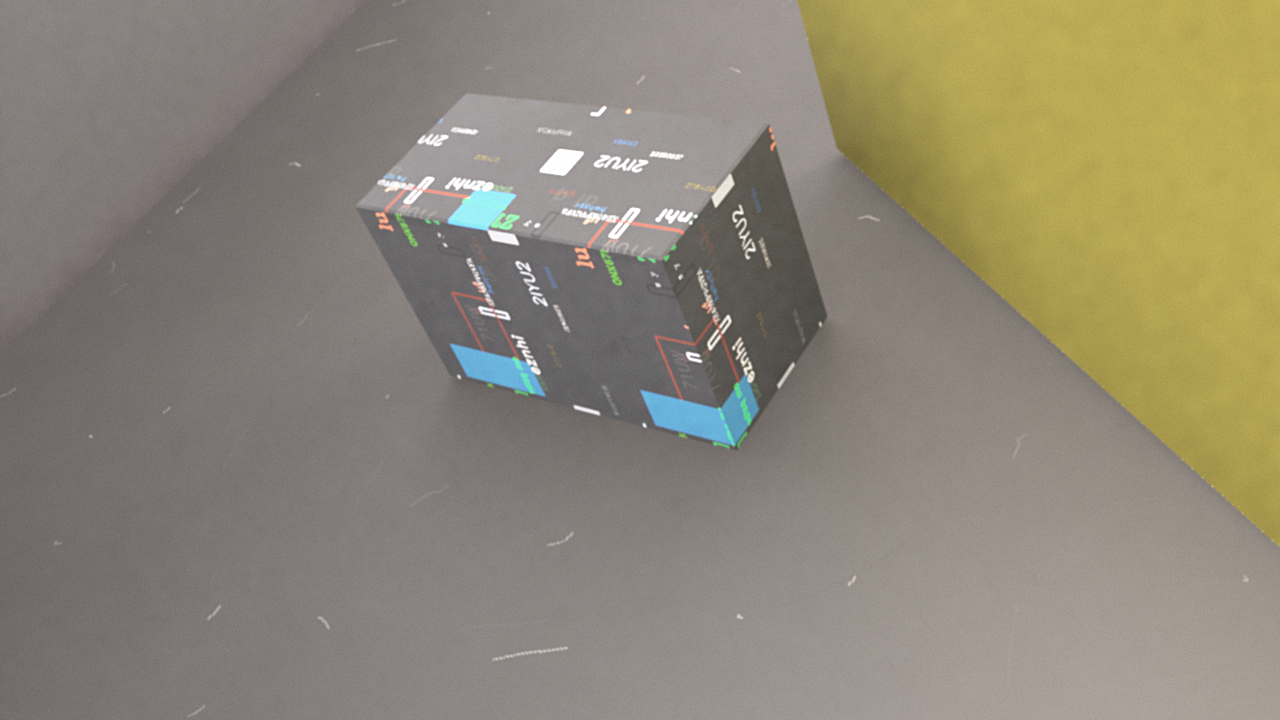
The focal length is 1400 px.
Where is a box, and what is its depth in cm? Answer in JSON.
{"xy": [604, 260], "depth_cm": 39.3}
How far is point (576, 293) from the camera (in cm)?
41.3
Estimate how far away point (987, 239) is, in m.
0.425
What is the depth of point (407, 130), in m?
0.637
